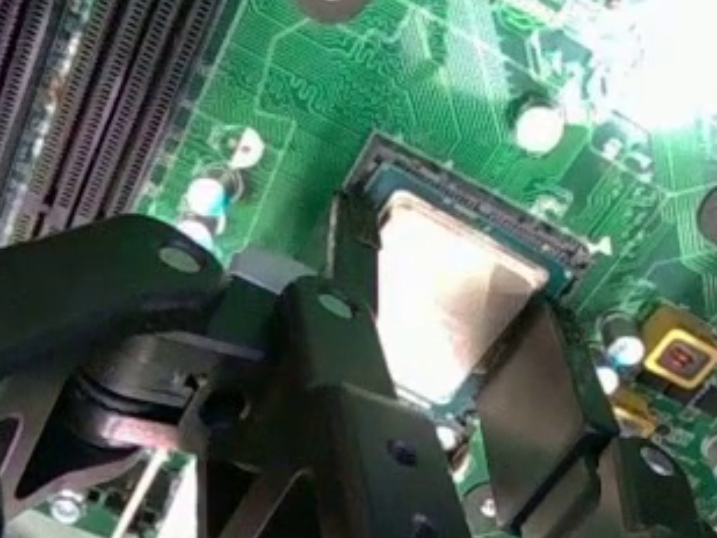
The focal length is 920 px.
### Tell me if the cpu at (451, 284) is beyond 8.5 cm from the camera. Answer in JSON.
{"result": true}

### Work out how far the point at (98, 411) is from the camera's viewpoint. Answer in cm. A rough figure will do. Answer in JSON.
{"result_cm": 11}

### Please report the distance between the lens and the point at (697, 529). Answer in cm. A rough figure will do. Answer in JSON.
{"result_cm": 11}

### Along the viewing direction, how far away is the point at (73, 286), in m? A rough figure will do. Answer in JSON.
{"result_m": 0.10}

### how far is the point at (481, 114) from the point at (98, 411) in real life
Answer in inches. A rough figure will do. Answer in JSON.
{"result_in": 3}

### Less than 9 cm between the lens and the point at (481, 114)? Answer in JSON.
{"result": false}

